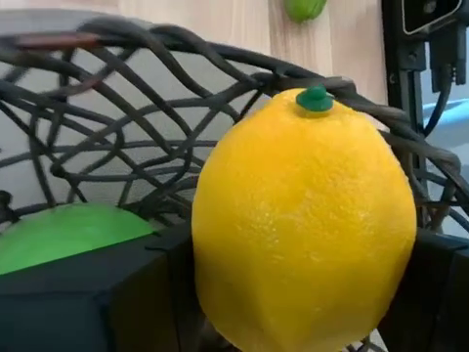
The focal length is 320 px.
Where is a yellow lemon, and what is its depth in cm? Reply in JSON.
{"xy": [303, 213], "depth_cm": 6.6}
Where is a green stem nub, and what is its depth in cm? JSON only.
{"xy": [314, 99], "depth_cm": 6.8}
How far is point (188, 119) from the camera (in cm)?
19.8
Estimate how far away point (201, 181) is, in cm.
7.5
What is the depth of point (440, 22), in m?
0.210
